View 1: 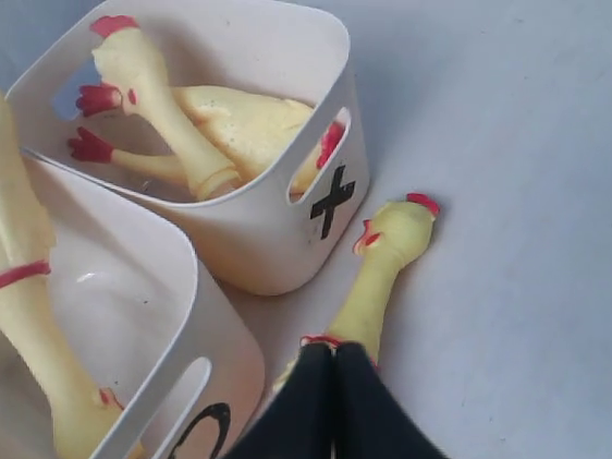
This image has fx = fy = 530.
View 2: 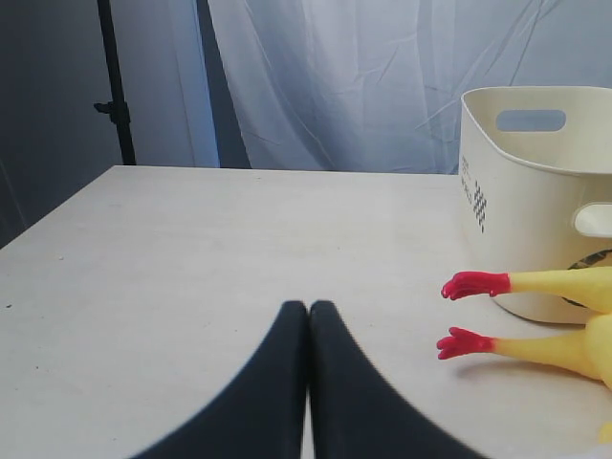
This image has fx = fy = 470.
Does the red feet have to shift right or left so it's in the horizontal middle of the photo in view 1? Right
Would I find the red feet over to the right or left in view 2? Right
